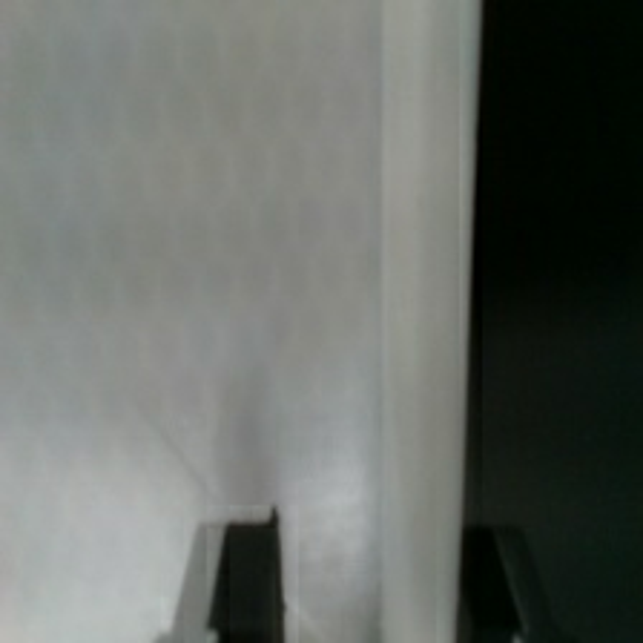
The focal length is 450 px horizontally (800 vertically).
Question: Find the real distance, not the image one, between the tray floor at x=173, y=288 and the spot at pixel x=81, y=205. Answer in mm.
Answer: around 15 mm

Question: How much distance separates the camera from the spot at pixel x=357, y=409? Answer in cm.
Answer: around 7.7 cm

